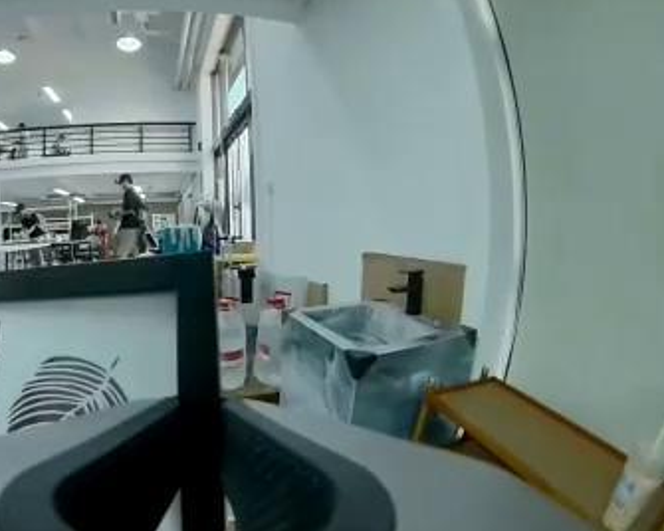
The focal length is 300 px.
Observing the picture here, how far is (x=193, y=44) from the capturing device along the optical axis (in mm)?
4598

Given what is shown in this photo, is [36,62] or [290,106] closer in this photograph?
[290,106]

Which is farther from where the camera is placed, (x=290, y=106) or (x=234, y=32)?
(x=234, y=32)

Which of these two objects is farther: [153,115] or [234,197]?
[153,115]

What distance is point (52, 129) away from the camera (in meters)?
4.228

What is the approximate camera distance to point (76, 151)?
4.701 meters

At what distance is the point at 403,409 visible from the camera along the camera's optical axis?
89.2 cm

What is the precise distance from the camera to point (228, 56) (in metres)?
4.796

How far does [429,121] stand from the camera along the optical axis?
3.921 ft

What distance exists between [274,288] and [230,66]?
4873 millimetres

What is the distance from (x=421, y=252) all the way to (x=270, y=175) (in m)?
1.795

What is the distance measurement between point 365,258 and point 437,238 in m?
0.421

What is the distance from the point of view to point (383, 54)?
1322mm

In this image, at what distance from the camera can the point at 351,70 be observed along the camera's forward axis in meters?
1.534

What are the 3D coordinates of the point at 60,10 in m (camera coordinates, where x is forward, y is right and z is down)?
(0.957, -1.477, -1.638)

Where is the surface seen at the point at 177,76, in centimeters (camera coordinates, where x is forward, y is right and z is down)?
(550.8, -320.2, -444.8)

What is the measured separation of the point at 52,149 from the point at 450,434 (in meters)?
7.850

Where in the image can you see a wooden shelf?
(548, 452)
